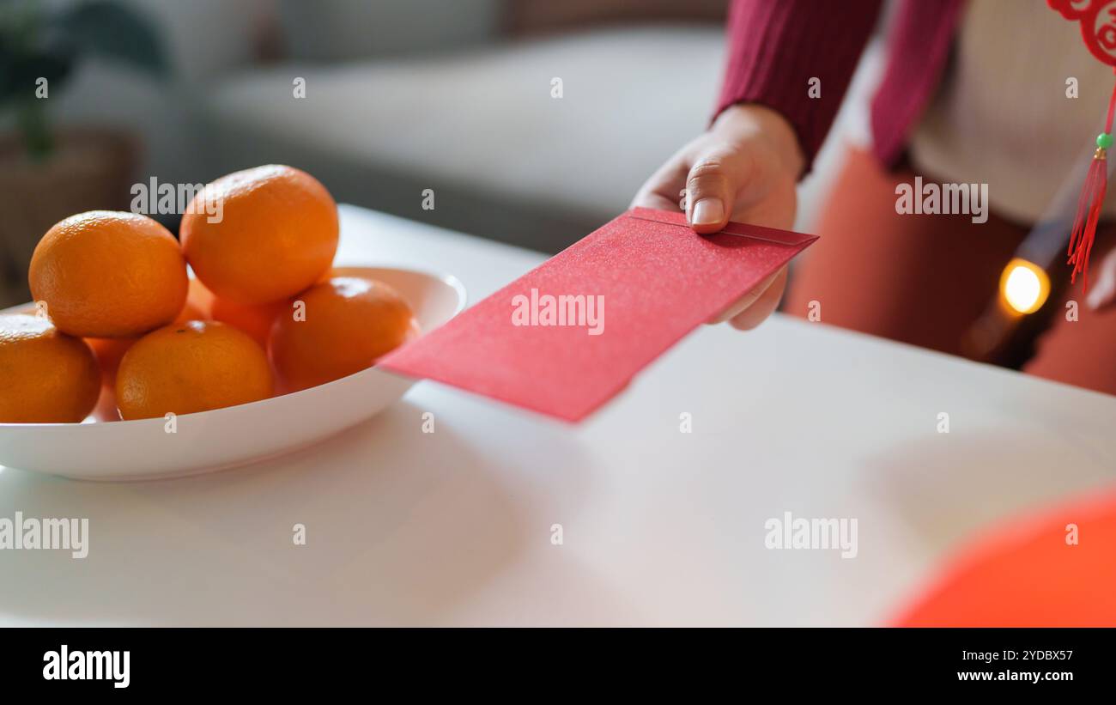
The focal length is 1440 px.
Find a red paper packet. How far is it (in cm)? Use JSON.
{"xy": [606, 318], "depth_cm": 52.7}
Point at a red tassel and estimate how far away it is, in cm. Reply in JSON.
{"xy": [1088, 216], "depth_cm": 58.8}
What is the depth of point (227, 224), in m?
0.621
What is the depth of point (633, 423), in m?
0.666
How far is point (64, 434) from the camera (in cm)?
57.8
